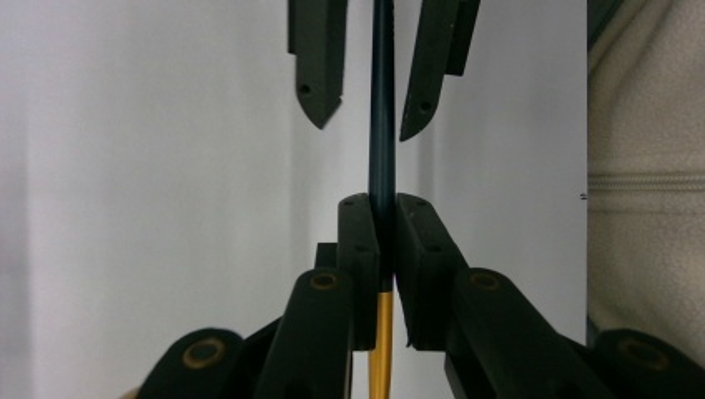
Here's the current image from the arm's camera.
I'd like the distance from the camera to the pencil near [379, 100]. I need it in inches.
Somewhere near 3.7 in.
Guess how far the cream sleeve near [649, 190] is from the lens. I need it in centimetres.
Estimated at 15.6 cm.
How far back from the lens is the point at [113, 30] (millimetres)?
Estimated at 179 mm.
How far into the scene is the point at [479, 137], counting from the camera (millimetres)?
171 mm.
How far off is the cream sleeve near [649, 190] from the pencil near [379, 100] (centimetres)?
Looks like 13.9 cm.
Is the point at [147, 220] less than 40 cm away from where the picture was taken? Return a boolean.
True
